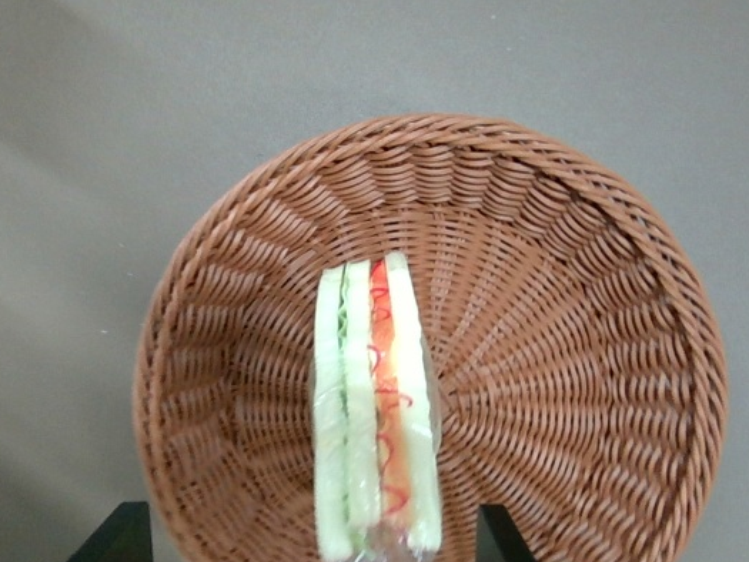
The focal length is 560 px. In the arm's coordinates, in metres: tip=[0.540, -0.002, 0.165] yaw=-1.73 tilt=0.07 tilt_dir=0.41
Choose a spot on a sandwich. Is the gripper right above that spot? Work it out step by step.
Sandwich: at (375, 408)
Where the gripper would land: (335, 444)
Offset right in the picture ≈ 0.017 m
Offset up in the picture ≈ 0.013 m
Picture right, in the arm's axes = (cos(yaw), sin(yaw)) = (cos(-1.73), sin(-1.73)) = (-0.159, -0.987)
Picture up, in the arm's axes = (-sin(yaw), cos(yaw)) = (0.987, -0.159)
Move = offset right * picture right + offset up * picture up = 0.017 * (-0.159, -0.987) + 0.013 * (0.987, -0.159) = (0.010, -0.019) m
Target = tip + move = (0.540, -0.002) + (0.010, -0.019) = (0.550, -0.021) m
Length of the move = sqrt(0.010^2 + (-0.019)^2) = 0.021 m
Lined up (within 0.02 m)? 0.021 >= 0.02, so no
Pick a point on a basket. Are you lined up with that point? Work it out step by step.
Basket: at (584, 371)
Where the gripper would land: (335, 444)
Offset right in the picture ≈ 0.133 m
Offset up in the picture ≈ 0.015 m
Picture right, in the arm's axes = (cos(yaw), sin(yaw)) = (cos(-1.73), sin(-1.73)) = (-0.159, -0.987)
Picture up, in the arm's axes = (-sin(yaw), cos(yaw)) = (0.987, -0.159)
Move = offset right * picture right + offset up * picture up = 0.133 * (-0.159, -0.987) + 0.015 * (0.987, -0.159) = (-0.006, -0.134) m
Target = tip + move = (0.540, -0.002) + (-0.006, -0.134) = (0.534, -0.136) m
Length of the move = sqrt((-0.006)^2 + (-0.134)^2) = 0.134 m
Lined up (within 0.02 m)? 0.134 >= 0.02, so no
